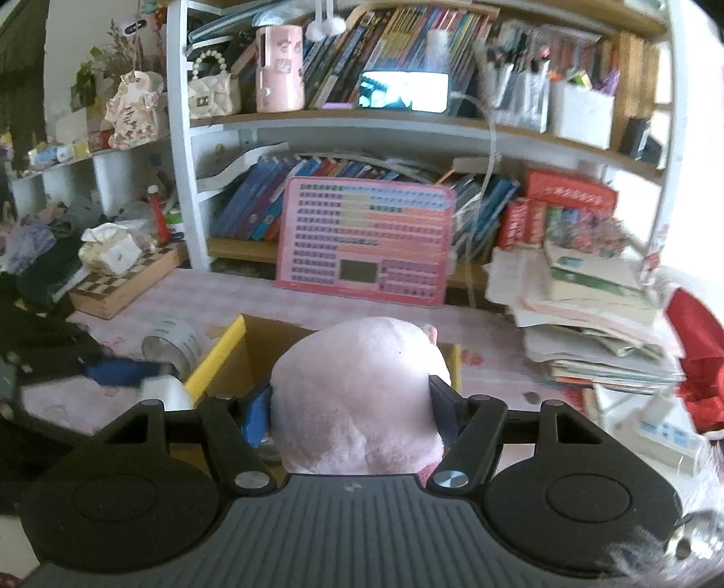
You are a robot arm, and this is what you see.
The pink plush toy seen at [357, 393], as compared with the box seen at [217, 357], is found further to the right in the image.
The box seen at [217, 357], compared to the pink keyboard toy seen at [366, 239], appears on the left side in the image.
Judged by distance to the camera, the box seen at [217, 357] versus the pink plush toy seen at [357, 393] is farther.
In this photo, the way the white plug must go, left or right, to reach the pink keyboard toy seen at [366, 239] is right.
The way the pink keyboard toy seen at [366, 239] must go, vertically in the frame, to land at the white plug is down.
